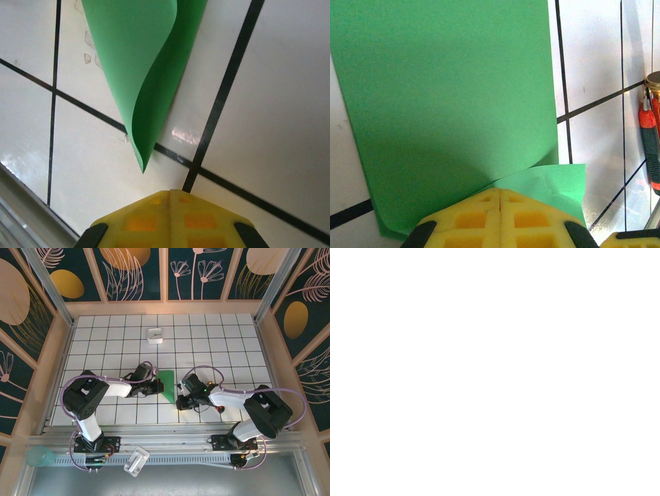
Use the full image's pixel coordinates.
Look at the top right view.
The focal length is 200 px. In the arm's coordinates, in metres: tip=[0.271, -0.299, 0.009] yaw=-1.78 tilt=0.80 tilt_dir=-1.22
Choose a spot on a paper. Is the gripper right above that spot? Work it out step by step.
Paper: at (448, 103)
Going straight down, the gripper lands at: (493, 198)
Error right in the image ≈ -0.023 m
Error up in the image ≈ 0.044 m
Image right, in the arm's axes = (cos(yaw), sin(yaw)) = (cos(-1.78), sin(-1.78)) = (-0.208, -0.978)
Image up, in the arm's axes = (-sin(yaw), cos(yaw)) = (0.978, -0.208)
Move = error right × image right + error up × image up = -0.023 × (-0.208, -0.978) + 0.044 × (0.978, -0.208) = (0.048, 0.013) m
Goal = tip + move = (0.271, -0.299) + (0.048, 0.013) = (0.319, -0.286) m
Distance to move = √(0.048² + 0.013²) = 0.050 m
Lined up (within 0.02 m)? 0.050 ≥ 0.02, so no
